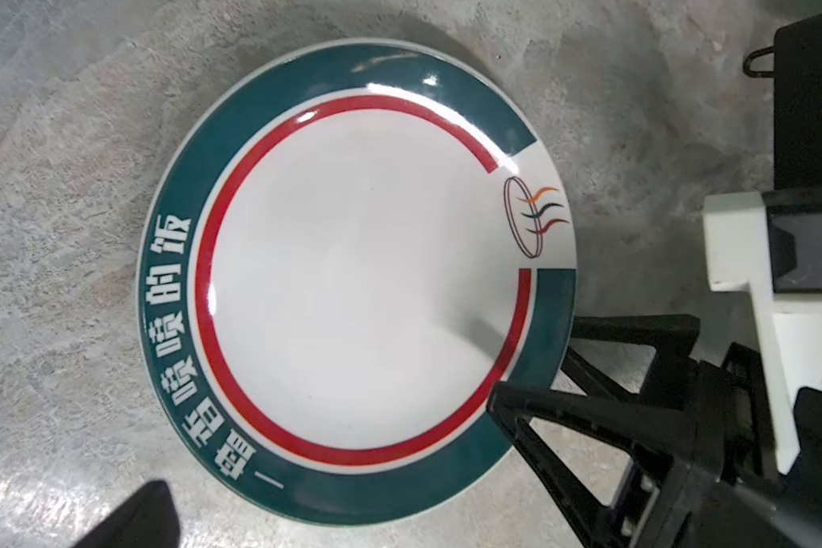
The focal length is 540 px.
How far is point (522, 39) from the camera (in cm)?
29.2
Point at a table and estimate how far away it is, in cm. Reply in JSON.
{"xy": [8, 36], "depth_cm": 20.7}
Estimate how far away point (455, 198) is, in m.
0.273
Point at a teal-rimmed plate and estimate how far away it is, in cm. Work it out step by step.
Location: (359, 286)
Edges: (141, 260), (574, 304)
Size in pixels = sqrt((574 - 141)**2 + (304 - 260)**2) = 435 px
Actual size ~ 20.4 cm
Depth = focal length * actual size / size in pixels = 540 * 20.4 / 435 = 25.3 cm
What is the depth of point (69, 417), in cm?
21.2
